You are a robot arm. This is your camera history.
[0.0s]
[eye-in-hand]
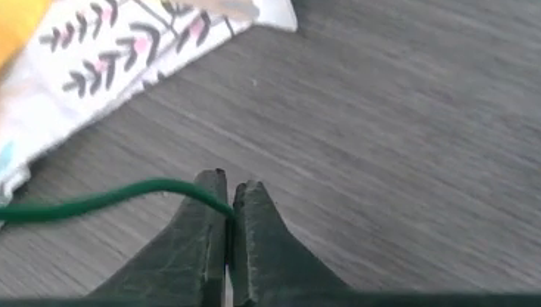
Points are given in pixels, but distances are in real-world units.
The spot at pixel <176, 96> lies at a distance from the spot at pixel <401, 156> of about 8.4 cm.
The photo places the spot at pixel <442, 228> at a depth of 19.6 cm.
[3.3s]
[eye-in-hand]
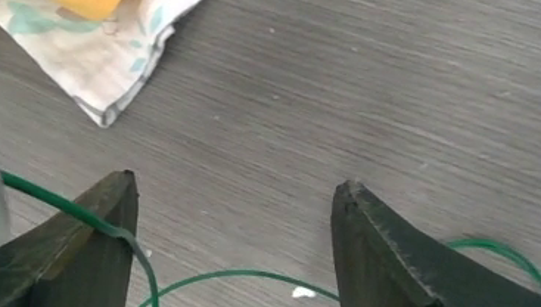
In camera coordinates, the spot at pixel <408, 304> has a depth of 8.4 cm.
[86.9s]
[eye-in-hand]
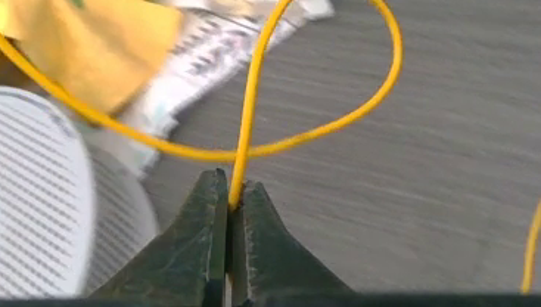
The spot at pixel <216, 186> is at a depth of 13.6 cm.
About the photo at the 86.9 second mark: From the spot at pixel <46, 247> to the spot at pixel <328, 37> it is 19.6 cm.
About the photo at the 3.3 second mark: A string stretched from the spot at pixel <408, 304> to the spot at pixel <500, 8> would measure 25.0 cm.
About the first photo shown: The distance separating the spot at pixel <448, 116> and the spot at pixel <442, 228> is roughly 3.4 cm.
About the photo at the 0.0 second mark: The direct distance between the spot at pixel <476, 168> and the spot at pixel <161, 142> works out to 10.8 cm.
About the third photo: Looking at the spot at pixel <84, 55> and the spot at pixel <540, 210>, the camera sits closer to the spot at pixel <540, 210>.
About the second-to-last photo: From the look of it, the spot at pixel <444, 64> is 30.4 cm from the camera.
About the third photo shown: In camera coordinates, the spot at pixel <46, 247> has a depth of 28.4 cm.
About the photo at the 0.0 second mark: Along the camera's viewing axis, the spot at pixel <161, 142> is 23.0 cm out.
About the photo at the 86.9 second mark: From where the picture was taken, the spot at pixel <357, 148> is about 33.6 cm away.
